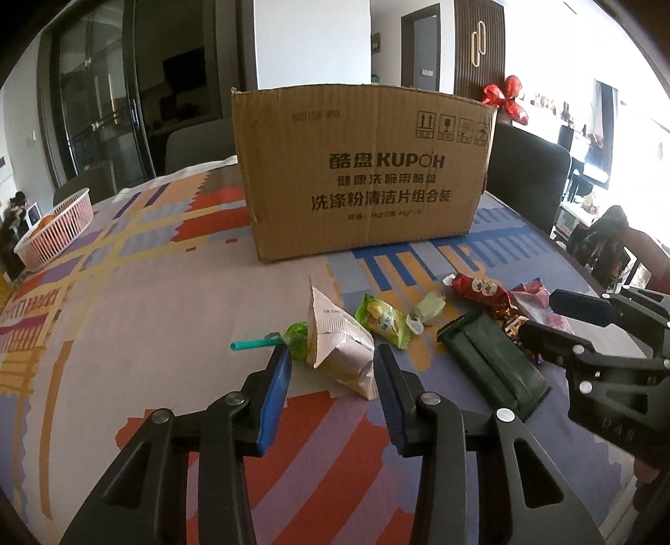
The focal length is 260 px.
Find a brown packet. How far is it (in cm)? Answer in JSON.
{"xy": [340, 347], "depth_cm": 12.0}
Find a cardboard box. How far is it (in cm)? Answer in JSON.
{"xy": [343, 167], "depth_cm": 18.3}
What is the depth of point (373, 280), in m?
0.21
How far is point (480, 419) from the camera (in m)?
0.07
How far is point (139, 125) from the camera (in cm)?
96.1
